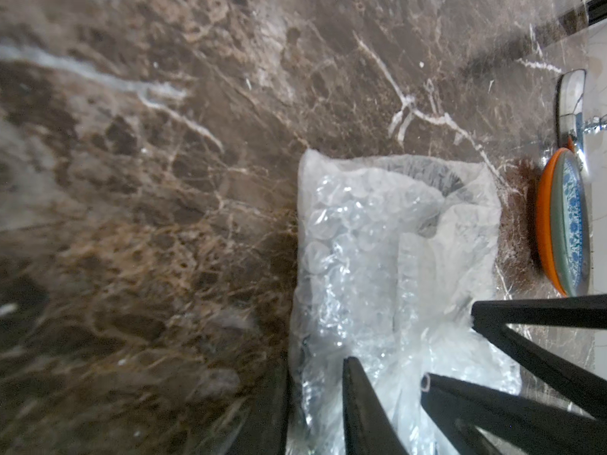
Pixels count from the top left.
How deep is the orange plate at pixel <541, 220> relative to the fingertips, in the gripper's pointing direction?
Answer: Roughly 6.2 inches.
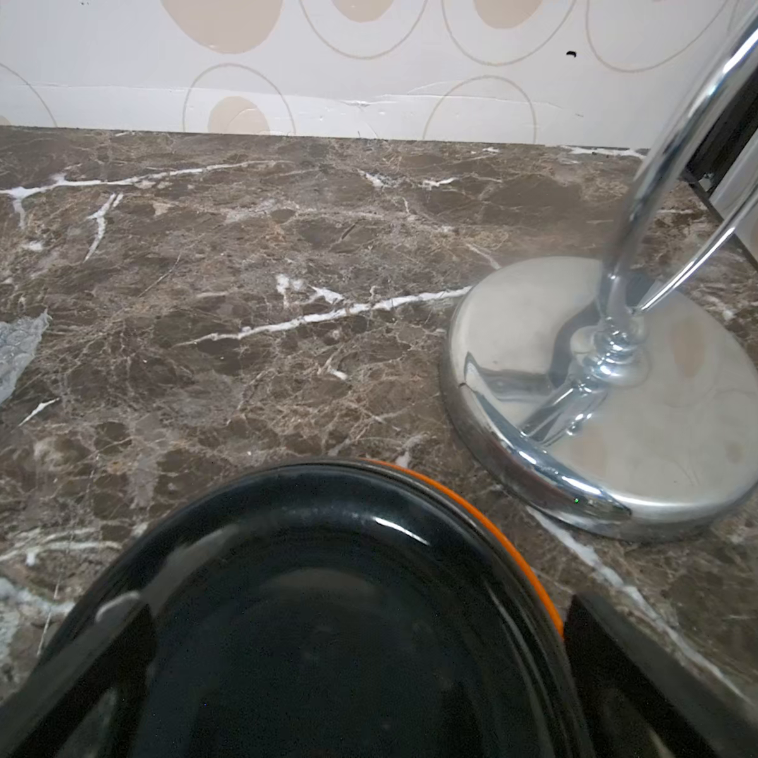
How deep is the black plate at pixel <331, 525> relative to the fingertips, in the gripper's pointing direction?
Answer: Roughly 2.2 inches.
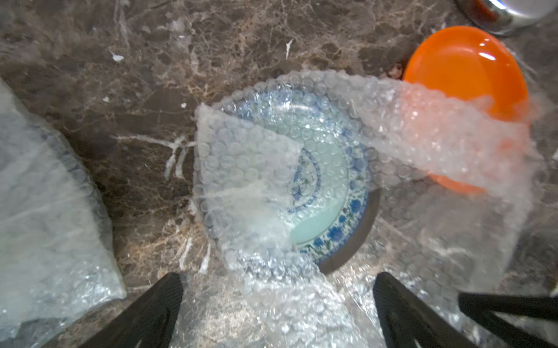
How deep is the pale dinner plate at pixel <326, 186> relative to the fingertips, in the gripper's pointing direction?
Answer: Roughly 3.5 inches.
